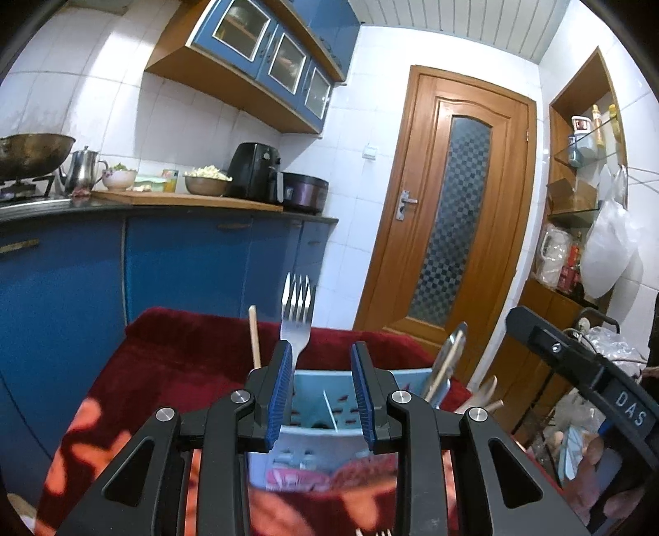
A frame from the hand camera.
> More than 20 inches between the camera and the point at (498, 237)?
yes
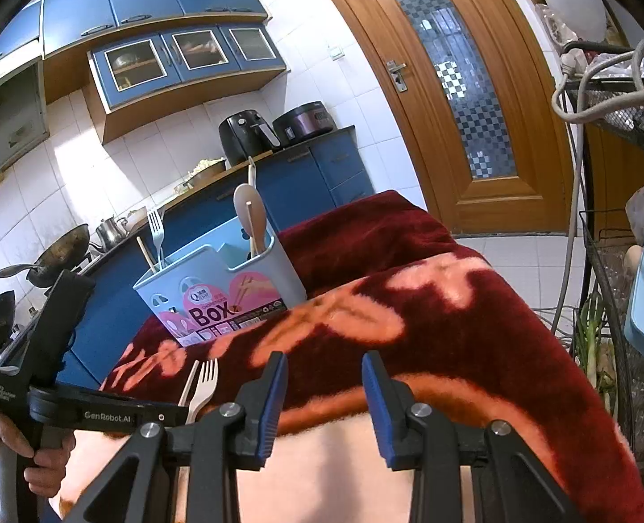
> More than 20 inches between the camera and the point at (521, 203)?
yes
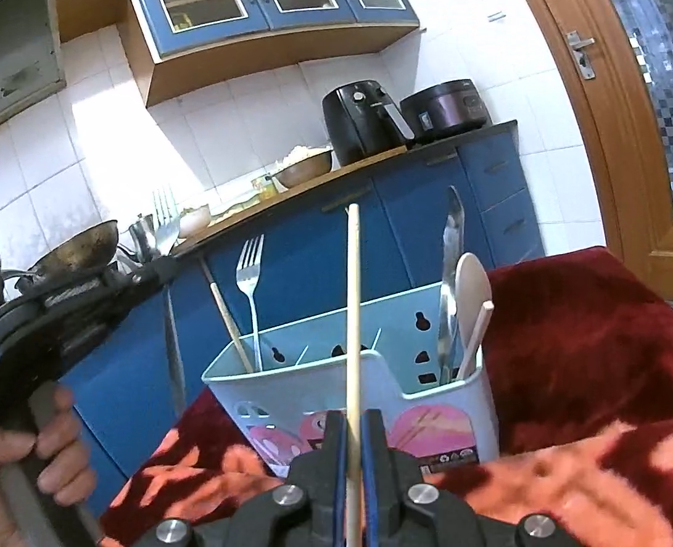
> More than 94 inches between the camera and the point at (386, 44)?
no
